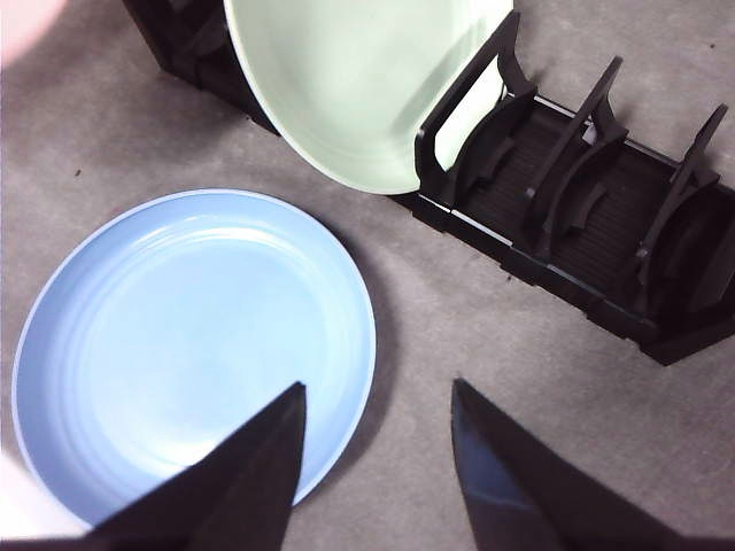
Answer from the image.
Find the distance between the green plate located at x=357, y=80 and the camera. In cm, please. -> It's roughly 30.3 cm from the lens.
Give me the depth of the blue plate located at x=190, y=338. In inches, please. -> About 12.2 in from the camera.
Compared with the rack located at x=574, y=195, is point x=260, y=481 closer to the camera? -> yes
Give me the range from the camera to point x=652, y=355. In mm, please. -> Around 294 mm.
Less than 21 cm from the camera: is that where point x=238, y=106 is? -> no
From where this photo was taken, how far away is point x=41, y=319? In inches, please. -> It's 11.7 in away.
